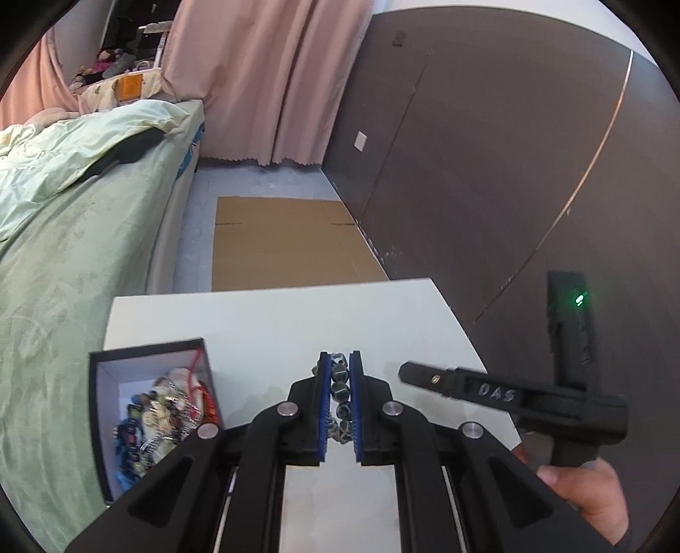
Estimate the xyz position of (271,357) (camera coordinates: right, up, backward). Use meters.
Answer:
(-0.068, -0.066, -0.248)

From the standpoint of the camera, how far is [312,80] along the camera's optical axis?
1112mm

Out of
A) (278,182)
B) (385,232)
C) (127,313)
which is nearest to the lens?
(127,313)

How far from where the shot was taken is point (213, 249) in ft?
3.075

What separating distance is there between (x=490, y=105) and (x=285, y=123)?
1.144m

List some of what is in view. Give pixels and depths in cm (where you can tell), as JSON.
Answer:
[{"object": "white table", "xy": [264, 315], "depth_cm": 27.8}, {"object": "dark green-grey beaded bracelet", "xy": [340, 398]}]

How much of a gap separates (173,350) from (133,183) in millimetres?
458

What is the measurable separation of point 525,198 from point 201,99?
154.2 cm

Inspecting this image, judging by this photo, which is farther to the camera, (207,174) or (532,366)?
(207,174)

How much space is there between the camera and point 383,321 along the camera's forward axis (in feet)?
1.050

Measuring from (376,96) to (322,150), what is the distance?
58.4 cm

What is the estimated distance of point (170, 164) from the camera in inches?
21.39

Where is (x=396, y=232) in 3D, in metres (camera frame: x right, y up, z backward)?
(0.230, 0.242, -1.039)

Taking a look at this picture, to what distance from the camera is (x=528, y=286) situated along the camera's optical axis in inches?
21.32

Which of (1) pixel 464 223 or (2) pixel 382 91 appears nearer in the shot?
(1) pixel 464 223

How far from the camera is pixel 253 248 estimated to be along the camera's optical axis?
100.2 centimetres

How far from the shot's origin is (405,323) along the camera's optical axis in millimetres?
327

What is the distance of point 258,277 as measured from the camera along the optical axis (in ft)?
2.987
